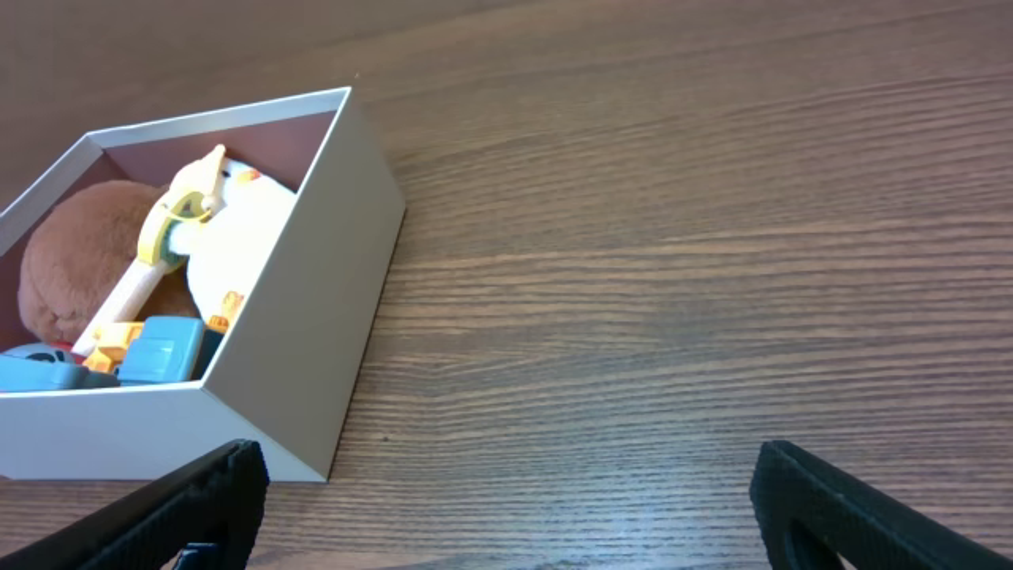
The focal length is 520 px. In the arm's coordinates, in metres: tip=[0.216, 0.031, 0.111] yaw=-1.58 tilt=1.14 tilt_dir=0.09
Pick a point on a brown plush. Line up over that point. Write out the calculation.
Brown plush: at (83, 244)
Going straight down, the gripper lands: below the image
Gap right in the image ≈ -0.237 m
Gap up in the image ≈ 0.152 m
Image right, in the arm's axes = (cos(yaw), sin(yaw)) = (cos(-1.58), sin(-1.58)) = (-0.009, -1.000)
Image up, in the arm's axes = (-sin(yaw), cos(yaw)) = (1.000, -0.009)
Move = gap right · image right + gap up · image up = -0.237 · (-0.009, -1.000) + 0.152 · (1.000, -0.009) = (0.154, 0.236) m
New position = tip + move = (0.216, 0.031) + (0.154, 0.236) = (0.370, 0.267) m
Length of the move = √(0.154² + 0.236²) = 0.282 m
Lined up before the move (within 0.02 m)? 0.282 ≥ 0.02, so no
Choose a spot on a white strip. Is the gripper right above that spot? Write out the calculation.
White strip: at (318, 102)
Going straight down, the gripper lands: below the image
Gap right in the image ≈ -0.121 m
Gap up in the image ≈ 0.240 m
Image right, in the arm's axes = (cos(yaw), sin(yaw)) = (cos(-1.58), sin(-1.58)) = (-0.009, -1.000)
Image up, in the arm's axes = (-sin(yaw), cos(yaw)) = (1.000, -0.009)
Move = gap right · image right + gap up · image up = -0.121 · (-0.009, -1.000) + 0.240 · (1.000, -0.009) = (0.241, 0.119) m
New position = tip + move = (0.216, 0.031) + (0.241, 0.119) = (0.457, 0.150) m
Length of the move = √(0.241² + 0.119²) = 0.269 m
Lined up (within 0.02 m)? 0.269 ≥ 0.02, so no
